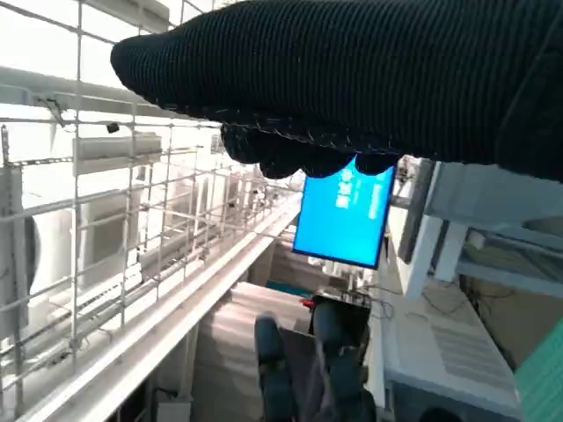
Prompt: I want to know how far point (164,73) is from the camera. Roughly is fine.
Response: Approx. 7 cm

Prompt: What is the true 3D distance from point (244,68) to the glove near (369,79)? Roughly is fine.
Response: Approx. 2 cm

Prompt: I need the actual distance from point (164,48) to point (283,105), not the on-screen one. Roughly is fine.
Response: Approx. 3 cm

